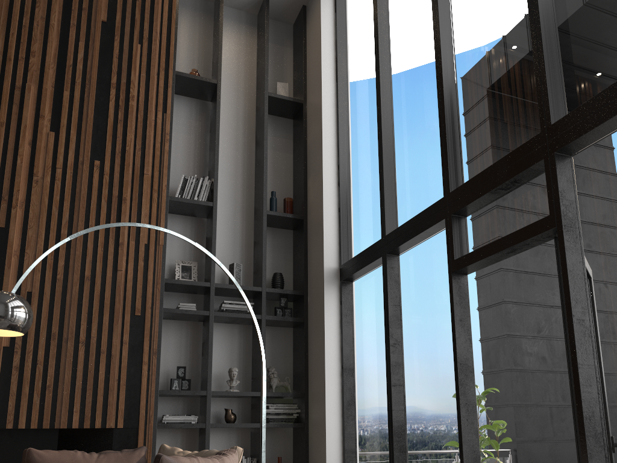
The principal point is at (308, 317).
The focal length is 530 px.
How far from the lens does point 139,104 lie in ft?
16.1

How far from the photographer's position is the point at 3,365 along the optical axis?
413cm

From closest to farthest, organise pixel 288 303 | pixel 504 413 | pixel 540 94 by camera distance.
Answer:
pixel 540 94
pixel 288 303
pixel 504 413

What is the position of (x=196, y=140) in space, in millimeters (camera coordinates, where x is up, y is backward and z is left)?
(1878, -5611, 1189)

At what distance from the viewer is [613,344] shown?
2408 millimetres

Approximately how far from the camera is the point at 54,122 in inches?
182

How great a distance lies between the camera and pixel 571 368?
102 inches

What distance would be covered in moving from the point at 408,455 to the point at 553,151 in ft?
7.54

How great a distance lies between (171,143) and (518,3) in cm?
327

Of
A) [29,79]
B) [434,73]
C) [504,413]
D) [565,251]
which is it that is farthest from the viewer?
[504,413]

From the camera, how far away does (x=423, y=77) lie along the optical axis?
410 centimetres

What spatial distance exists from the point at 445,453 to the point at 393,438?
20.3 inches

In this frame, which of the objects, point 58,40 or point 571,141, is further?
point 58,40

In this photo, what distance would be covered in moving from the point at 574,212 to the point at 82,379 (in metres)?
3.74

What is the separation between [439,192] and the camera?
379 centimetres

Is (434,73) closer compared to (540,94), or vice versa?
(540,94)

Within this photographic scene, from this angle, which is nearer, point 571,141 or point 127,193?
point 571,141

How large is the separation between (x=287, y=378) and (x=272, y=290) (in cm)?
90

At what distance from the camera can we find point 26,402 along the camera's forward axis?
4.11 metres

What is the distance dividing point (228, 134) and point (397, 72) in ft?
6.80

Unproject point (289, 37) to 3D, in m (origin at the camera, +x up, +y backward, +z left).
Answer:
(3.35, -6.31, 0.23)

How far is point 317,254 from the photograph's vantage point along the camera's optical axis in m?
5.20

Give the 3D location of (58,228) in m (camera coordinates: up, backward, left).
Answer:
(0.76, -4.47, 2.12)
